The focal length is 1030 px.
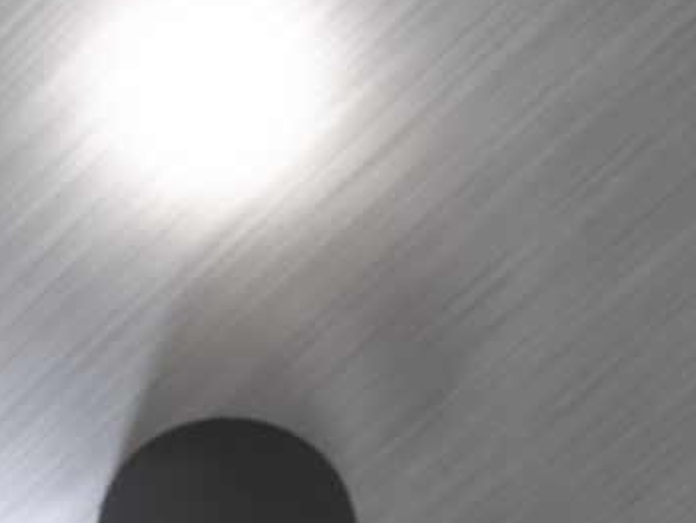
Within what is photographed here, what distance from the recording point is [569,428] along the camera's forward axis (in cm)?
16.7

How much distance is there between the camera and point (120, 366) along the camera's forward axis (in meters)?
0.15

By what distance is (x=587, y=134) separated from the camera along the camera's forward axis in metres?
0.15

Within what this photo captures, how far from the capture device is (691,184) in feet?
0.52

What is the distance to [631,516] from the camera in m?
0.17

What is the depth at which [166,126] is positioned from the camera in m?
0.15

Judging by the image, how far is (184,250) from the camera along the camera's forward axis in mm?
151

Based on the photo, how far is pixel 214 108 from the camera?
14.7cm

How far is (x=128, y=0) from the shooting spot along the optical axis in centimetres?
14.2
